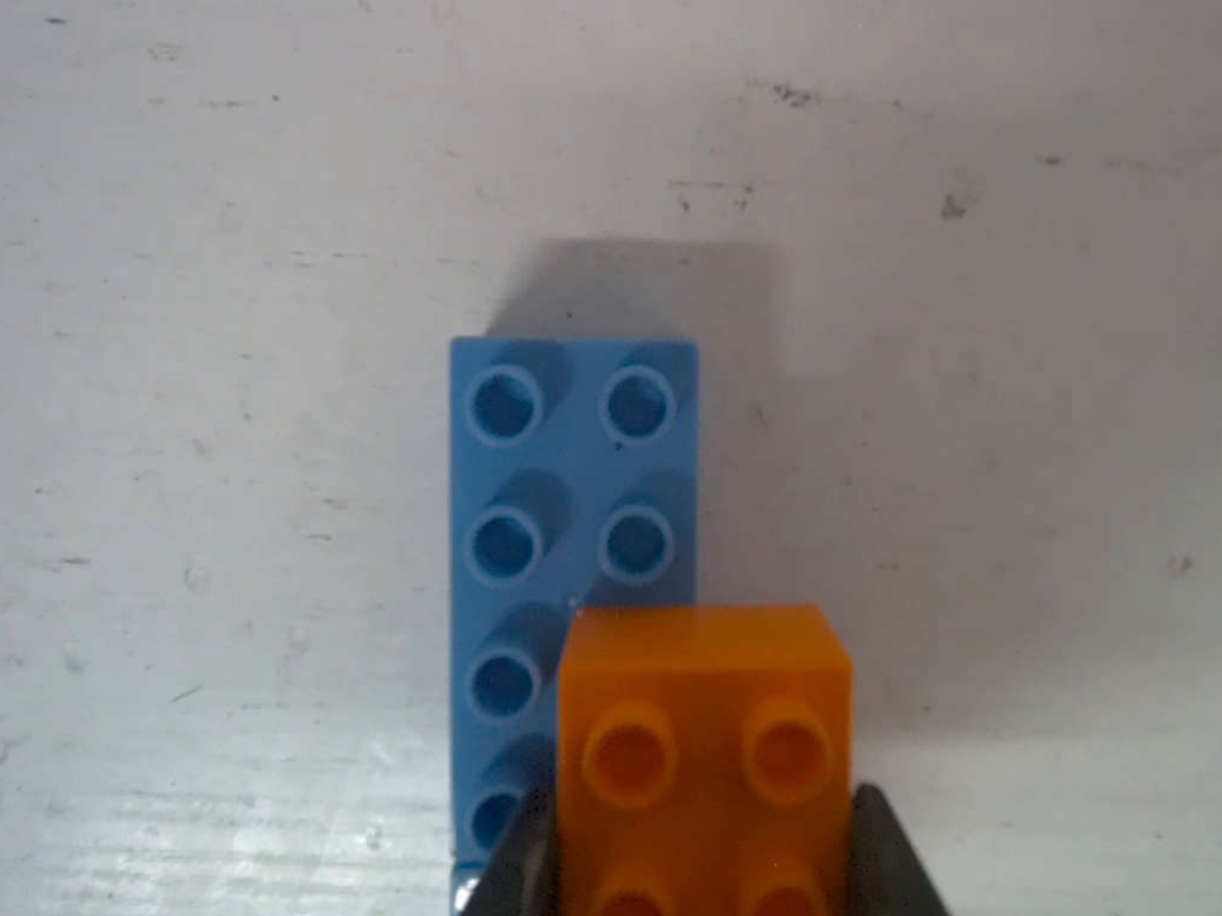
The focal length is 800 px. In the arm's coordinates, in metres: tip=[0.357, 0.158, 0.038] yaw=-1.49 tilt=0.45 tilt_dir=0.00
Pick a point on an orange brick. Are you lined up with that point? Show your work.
Orange brick: pixel (706, 843)
Going straight down, the gripper lands at: (707, 830)
Error right in the image ≈ -0.001 m
Error up in the image ≈ 0.005 m
Image right, in the arm's axes = (cos(yaw), sin(yaw)) = (cos(-1.49), sin(-1.49)) = (0.081, -0.997)
Image up, in the arm's axes = (-sin(yaw), cos(yaw)) = (0.997, 0.081)
Move = error right × image right + error up × image up = -0.001 × (0.081, -0.997) + 0.005 × (0.997, 0.081) = (0.005, 0.001) m
Target = tip + move = (0.357, 0.158) + (0.005, 0.001) = (0.362, 0.159) m
Length of the move = √(0.005² + 0.001²) = 0.005 m
Lined up (within 0.02 m)? 0.005 < 0.02, so yes
